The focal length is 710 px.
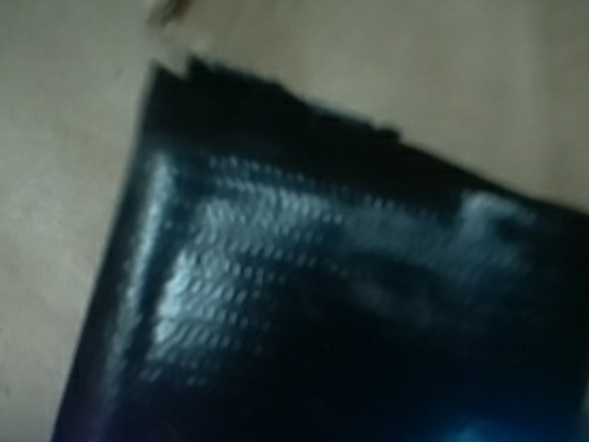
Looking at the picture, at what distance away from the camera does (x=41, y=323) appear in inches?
2.98

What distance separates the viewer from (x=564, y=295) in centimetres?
8.2

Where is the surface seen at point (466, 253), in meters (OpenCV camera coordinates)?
(0.019, 0.004, 0.081)

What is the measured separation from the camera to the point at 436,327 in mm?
79

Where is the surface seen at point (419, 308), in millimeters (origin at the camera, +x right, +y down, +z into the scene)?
(14, 10, 79)

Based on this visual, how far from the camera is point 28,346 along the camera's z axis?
7.5 centimetres

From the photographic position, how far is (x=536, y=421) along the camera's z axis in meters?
0.079

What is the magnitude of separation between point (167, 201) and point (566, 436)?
5.2 cm

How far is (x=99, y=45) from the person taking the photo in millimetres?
82

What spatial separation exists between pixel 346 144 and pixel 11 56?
1.59 inches

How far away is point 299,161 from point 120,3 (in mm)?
29

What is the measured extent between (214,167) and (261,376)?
0.024m

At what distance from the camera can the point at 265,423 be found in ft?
0.248

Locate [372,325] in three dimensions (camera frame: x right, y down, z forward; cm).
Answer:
(0.9, 1.2, 7.9)

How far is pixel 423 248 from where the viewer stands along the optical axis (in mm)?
81

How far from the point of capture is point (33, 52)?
0.267ft

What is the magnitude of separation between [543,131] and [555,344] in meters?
0.025

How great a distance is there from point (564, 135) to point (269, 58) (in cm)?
3.6
